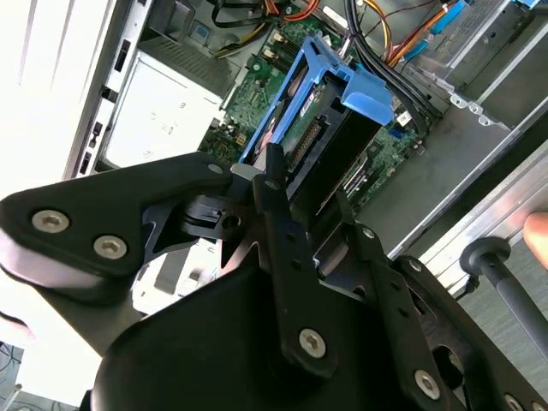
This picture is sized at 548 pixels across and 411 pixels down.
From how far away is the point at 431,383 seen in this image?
0.228 ft

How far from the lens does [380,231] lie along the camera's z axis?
44.2 centimetres

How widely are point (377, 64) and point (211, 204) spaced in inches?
12.27

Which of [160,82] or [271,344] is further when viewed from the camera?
[160,82]

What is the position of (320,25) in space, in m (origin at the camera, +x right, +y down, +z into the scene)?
(0.054, -0.205, 0.386)

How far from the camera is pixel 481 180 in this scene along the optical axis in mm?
316

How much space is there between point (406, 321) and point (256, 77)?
0.39 metres

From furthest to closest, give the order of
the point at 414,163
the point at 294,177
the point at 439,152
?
the point at 414,163 → the point at 439,152 → the point at 294,177

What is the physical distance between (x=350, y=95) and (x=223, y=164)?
0.05 meters

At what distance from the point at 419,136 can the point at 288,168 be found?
0.37 metres

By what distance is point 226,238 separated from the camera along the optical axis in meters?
0.11

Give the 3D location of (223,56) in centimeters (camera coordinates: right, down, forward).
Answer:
(-6.0, -17.4, 40.1)

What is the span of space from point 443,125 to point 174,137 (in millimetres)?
335

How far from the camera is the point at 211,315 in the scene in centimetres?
6.9

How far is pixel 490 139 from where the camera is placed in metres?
0.33

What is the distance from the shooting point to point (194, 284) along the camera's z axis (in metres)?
0.61

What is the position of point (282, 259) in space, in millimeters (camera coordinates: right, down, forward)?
(2, 14, 83)

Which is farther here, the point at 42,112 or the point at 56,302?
the point at 42,112

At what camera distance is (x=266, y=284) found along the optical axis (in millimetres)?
78

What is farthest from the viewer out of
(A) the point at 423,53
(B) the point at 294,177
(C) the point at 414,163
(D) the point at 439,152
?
(C) the point at 414,163

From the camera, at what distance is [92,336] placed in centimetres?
6.3

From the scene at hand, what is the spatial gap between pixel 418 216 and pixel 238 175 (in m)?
0.32
